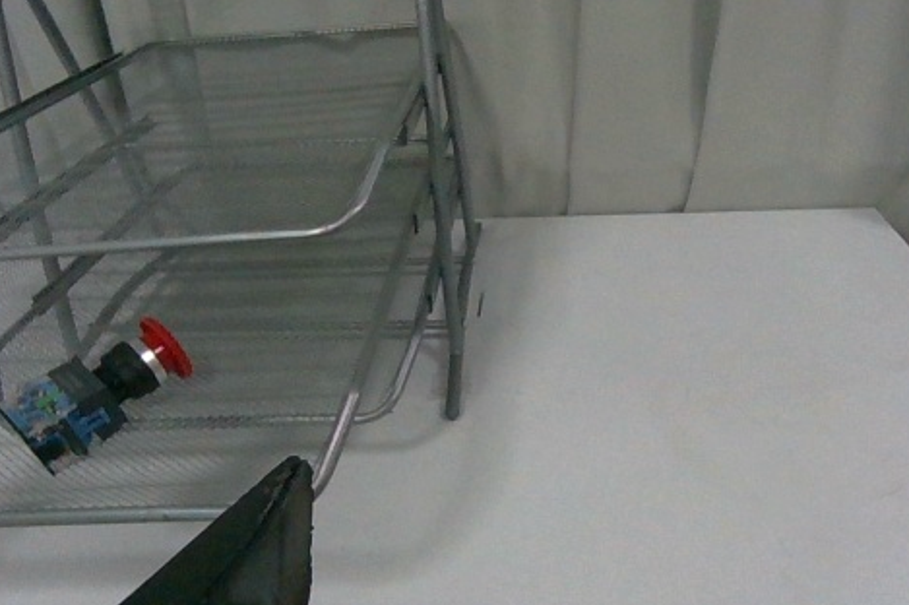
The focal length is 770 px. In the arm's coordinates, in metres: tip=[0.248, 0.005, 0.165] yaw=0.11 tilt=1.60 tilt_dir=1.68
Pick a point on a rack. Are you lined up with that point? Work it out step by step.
Rack: at (313, 214)
Where the gripper would land if lowered vertically: below the image
Gap right in the image ≈ -0.128 m
Gap up in the image ≈ 0.292 m
Image right, in the arm's axes = (cos(yaw), sin(yaw)) = (cos(0.11), sin(0.11)) = (0.994, 0.110)
Image up, in the arm's axes = (-sin(yaw), cos(yaw)) = (-0.110, 0.994)
Move = gap right × image right + gap up × image up = -0.128 × (0.994, 0.110) + 0.292 × (-0.110, 0.994) = (-0.159, 0.276) m
Goal = tip + move = (0.248, 0.005) + (-0.159, 0.276) = (0.089, 0.281) m
Length of the move = √((-0.159)² + 0.276²) = 0.319 m
Lined up (within 0.02 m)? 0.319 ≥ 0.02, so no
